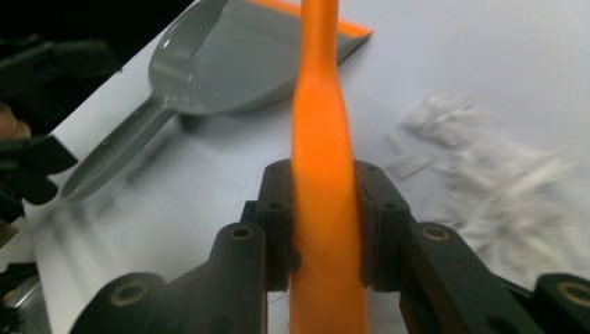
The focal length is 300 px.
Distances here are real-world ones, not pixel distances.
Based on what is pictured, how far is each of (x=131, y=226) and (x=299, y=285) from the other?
208mm

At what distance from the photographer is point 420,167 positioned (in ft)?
0.584

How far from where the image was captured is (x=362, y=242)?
83 mm

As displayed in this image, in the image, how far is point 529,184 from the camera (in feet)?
0.505

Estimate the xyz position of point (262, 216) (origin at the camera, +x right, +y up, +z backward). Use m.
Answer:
(-0.008, -0.012, -0.074)

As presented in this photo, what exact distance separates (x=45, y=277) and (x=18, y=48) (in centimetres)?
18.1

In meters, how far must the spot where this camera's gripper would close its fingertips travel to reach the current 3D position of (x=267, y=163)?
0.111

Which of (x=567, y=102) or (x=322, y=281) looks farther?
(x=567, y=102)

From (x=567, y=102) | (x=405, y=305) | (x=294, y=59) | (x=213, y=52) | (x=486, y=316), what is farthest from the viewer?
(x=213, y=52)

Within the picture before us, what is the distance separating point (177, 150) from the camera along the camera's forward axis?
25.9cm

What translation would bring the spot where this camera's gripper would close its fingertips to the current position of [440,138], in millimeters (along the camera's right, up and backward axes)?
(79, 23, -69)

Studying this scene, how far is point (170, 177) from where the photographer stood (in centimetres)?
24.9

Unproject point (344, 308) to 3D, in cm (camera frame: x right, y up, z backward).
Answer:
(1.3, -3.6, -7.7)

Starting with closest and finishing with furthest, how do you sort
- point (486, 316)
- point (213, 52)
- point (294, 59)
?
point (486, 316) < point (294, 59) < point (213, 52)

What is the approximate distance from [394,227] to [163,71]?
257 millimetres

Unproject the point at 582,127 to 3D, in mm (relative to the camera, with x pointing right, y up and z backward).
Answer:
(150, 20, -157)

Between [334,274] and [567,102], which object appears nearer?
[334,274]

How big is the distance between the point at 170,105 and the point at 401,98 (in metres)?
0.172

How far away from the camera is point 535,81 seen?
176 millimetres

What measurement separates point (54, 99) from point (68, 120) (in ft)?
0.474

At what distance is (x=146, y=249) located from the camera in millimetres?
225

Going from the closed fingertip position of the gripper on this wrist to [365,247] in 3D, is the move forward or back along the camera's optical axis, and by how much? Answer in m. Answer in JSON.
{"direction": "back", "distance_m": 0.031}

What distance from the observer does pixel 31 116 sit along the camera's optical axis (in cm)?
22.5

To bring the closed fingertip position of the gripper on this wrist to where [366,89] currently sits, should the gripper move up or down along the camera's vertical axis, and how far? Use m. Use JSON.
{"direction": "up", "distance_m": 0.061}

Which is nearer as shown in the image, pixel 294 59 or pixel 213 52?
pixel 294 59

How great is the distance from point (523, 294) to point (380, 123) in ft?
0.492

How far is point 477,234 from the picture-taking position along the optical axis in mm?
152
